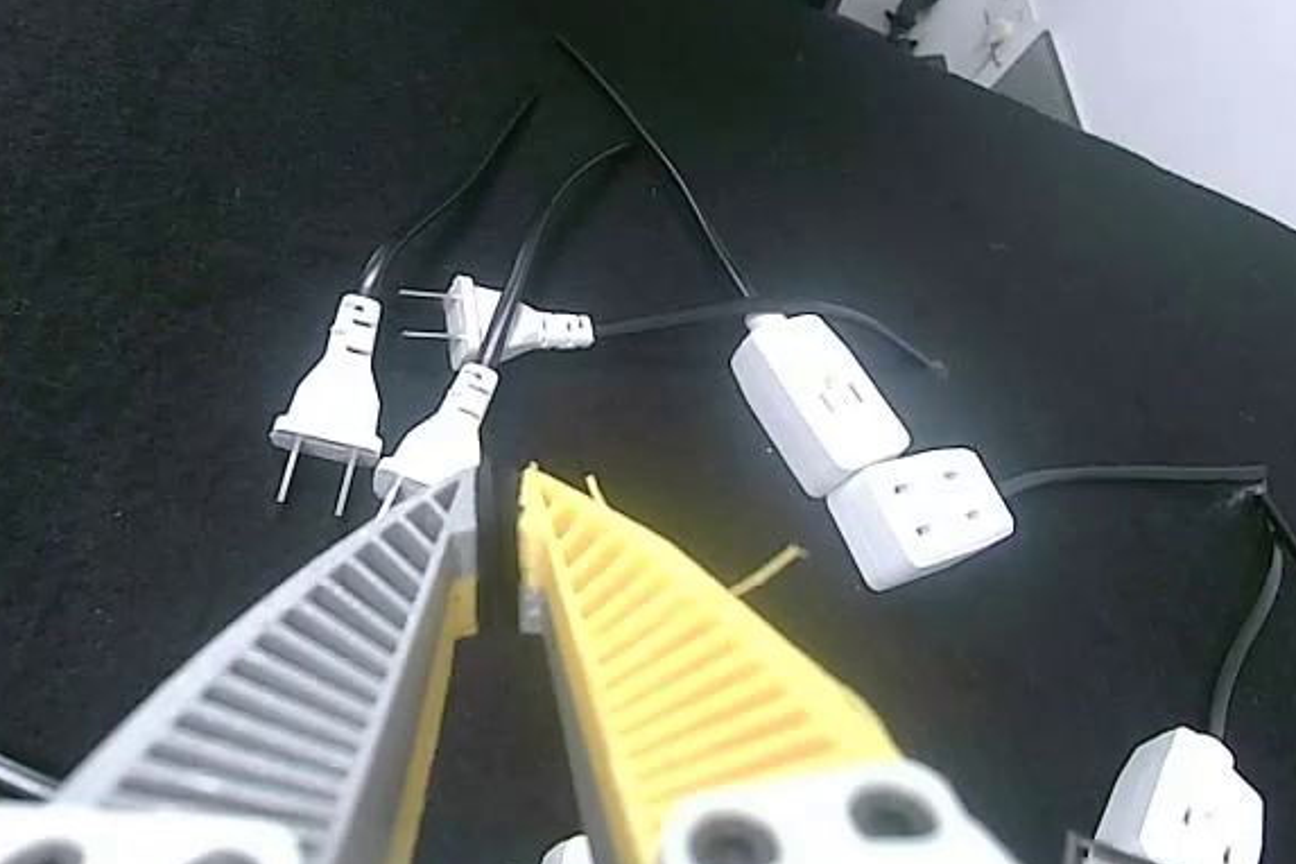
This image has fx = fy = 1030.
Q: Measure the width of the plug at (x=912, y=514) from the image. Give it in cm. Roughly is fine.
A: 3 centimetres.
